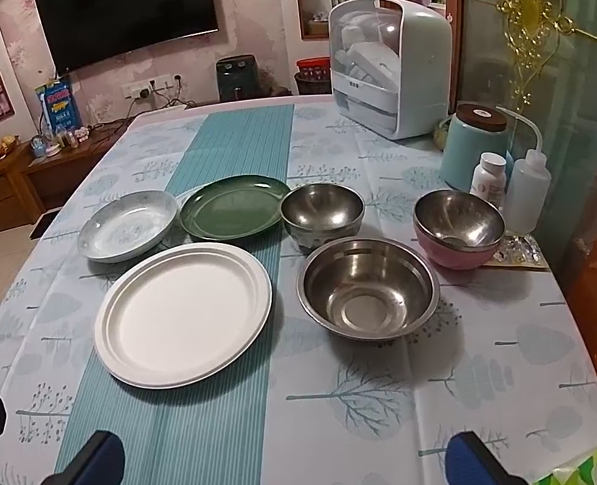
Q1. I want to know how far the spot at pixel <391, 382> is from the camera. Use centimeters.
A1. It's roughly 35.4 centimeters from the lens.

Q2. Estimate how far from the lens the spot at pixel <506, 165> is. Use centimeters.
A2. 54.3 centimeters or so.

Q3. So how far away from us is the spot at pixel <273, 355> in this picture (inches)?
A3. The spot at pixel <273, 355> sits about 15.4 inches away.

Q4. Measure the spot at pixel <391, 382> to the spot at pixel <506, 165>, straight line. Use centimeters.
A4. Somewhere around 40.7 centimeters.

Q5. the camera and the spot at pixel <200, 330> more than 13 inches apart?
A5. Yes

